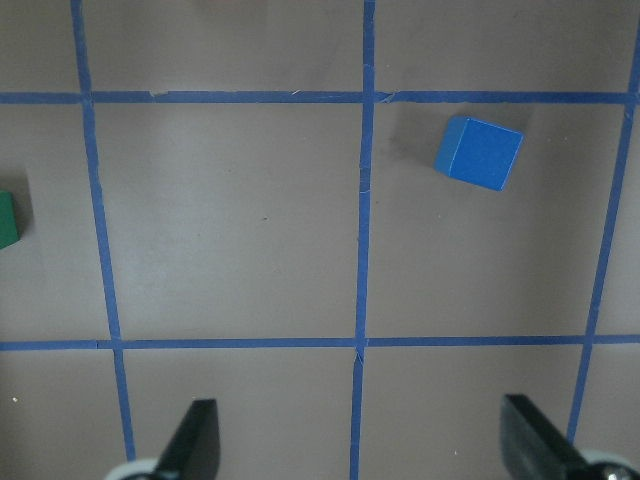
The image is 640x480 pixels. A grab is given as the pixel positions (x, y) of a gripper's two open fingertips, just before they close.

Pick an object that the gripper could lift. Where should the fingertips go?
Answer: [[456, 102], [490, 195]]

